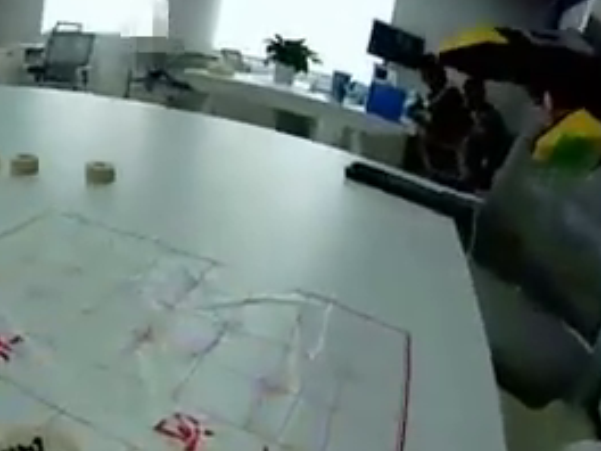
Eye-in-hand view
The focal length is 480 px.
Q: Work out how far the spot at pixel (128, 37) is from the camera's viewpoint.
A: 4.5 m
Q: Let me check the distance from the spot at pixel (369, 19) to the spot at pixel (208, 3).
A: 1.6 m
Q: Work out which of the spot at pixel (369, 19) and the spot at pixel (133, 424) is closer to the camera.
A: the spot at pixel (133, 424)
